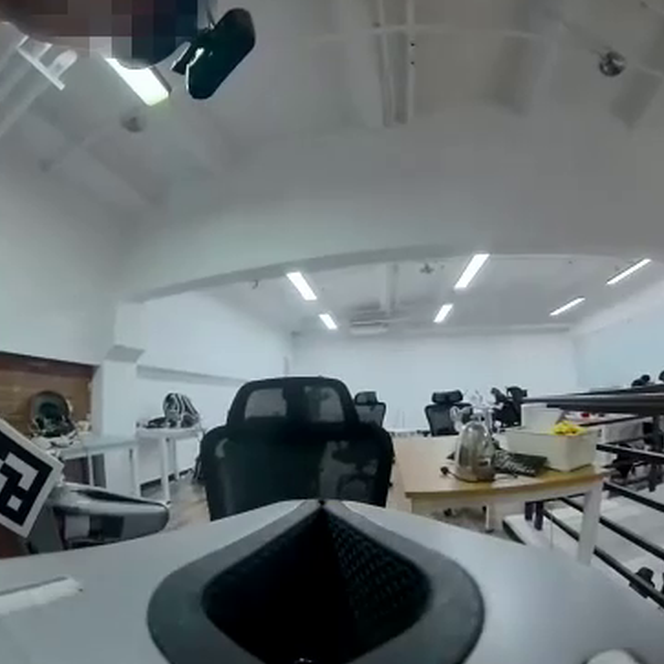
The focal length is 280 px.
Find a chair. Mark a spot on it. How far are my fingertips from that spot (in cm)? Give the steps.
Where the fingertips would meet: at (307, 494), depth ≈ 10.7 cm
Chair: at (297, 447), depth ≈ 71.4 cm
Forward = object depth − fingertip depth = 71.4 − 10.7 = 60.7 cm
Right of the fingertips ≈ -6.4 cm
Down from the fingertips ≈ 16.7 cm
Straight-line distance = √(forward² + right² + down²) = √(60.7² + (-6.4)² + 16.7²) = 63.3 cm
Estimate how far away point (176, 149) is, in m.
2.020
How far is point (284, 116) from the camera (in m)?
1.965
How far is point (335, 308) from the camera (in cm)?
563.0
